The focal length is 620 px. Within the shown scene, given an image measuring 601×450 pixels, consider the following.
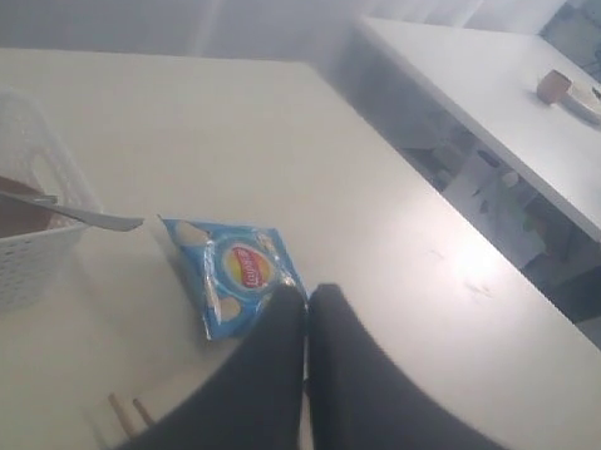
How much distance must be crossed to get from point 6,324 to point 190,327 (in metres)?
0.140

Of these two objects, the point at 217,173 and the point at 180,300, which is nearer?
the point at 180,300

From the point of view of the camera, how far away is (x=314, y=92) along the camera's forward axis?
3.370 ft

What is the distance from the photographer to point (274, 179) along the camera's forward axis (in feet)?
2.496

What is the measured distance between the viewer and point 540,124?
1.543m

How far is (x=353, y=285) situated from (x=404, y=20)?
3.912ft

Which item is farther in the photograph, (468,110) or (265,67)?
(468,110)

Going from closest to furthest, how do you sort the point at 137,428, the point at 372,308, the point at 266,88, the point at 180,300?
the point at 137,428 → the point at 180,300 → the point at 372,308 → the point at 266,88

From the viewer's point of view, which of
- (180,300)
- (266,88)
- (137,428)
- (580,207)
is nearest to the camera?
(137,428)

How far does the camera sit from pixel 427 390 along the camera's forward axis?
2.025 feet

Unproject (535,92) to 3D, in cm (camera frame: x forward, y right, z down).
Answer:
(179.1, 69.2, -39.2)

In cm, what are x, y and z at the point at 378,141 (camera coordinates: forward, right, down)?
(101.0, 12.9, -13.9)

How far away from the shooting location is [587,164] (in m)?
1.481

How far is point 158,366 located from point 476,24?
1.871 meters

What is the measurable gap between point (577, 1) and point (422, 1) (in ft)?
4.434

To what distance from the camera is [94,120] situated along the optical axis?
67.5 cm

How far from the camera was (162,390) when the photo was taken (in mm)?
475

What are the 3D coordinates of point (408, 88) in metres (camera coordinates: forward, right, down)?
(1.606, 0.286, -0.362)

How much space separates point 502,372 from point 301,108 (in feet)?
1.593

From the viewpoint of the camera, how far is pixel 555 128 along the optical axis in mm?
1581

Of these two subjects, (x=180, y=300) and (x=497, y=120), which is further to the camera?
(x=497, y=120)

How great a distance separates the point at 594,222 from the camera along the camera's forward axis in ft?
3.923

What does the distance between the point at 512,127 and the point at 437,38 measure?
1.442ft
